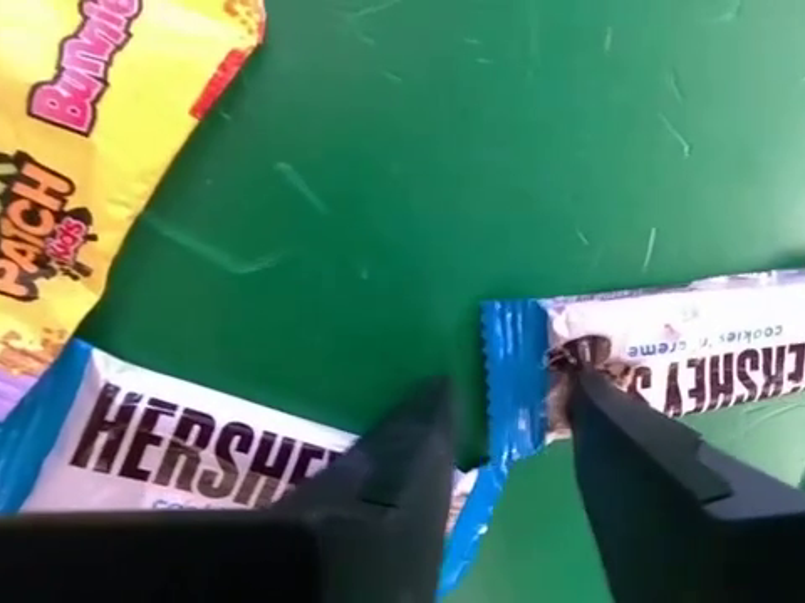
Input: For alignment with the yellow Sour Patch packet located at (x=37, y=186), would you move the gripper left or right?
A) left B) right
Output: A) left
